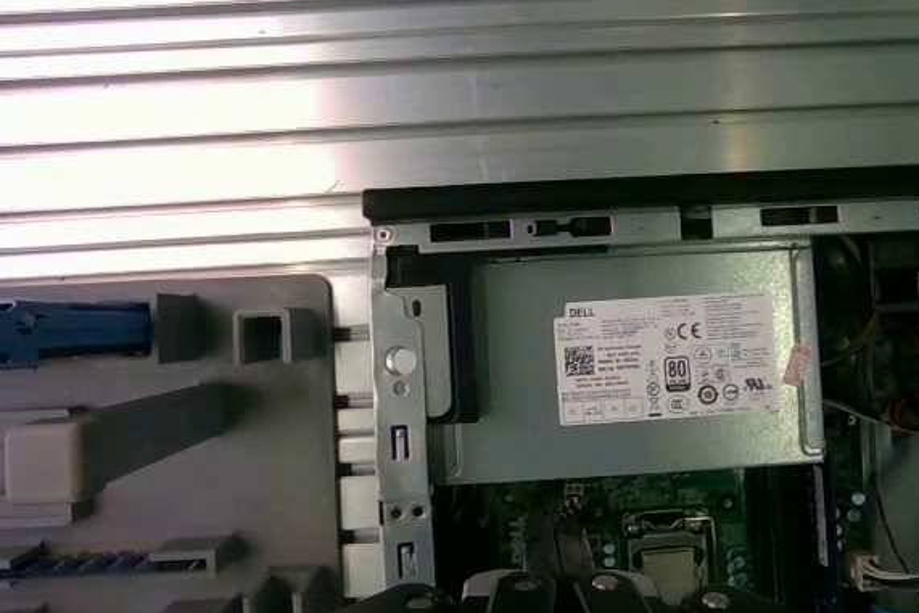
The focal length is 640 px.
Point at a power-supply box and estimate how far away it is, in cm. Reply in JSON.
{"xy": [636, 364], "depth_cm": 22.1}
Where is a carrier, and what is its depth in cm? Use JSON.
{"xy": [73, 329], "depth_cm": 27.3}
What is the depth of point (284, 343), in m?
0.33
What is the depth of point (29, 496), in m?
0.23
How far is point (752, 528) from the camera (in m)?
0.36
